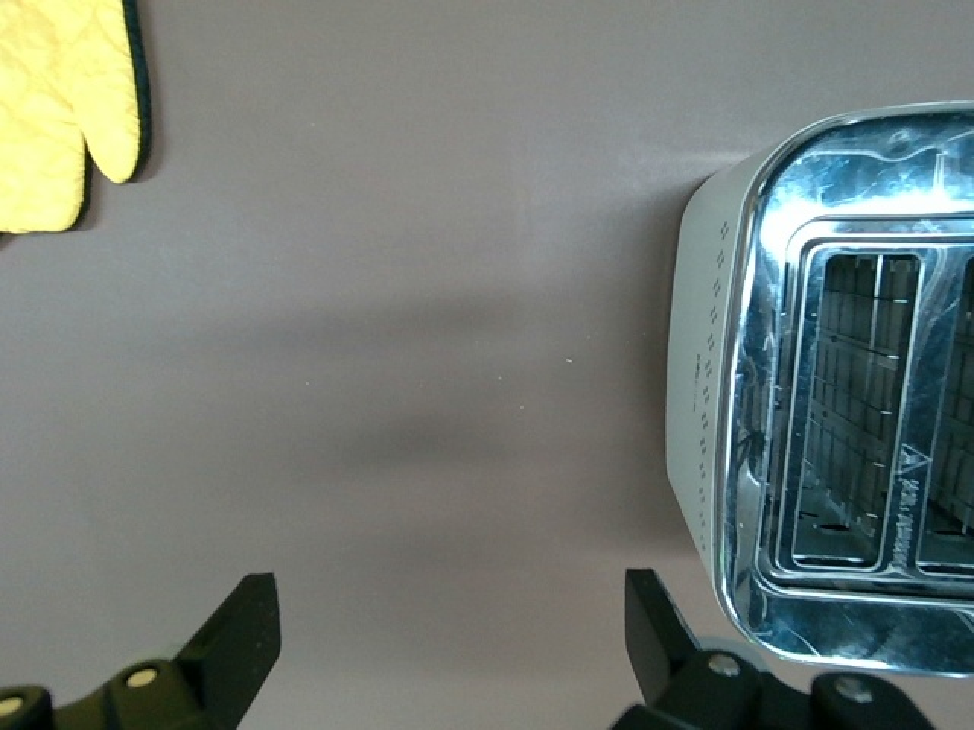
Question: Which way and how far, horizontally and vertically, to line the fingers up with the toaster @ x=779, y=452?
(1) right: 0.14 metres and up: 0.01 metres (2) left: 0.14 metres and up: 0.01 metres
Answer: 1

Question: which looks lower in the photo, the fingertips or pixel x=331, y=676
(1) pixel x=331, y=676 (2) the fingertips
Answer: 1

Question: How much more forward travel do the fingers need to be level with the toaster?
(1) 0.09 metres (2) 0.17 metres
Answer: 1

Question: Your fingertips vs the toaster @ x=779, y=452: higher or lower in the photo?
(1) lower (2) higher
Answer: 1

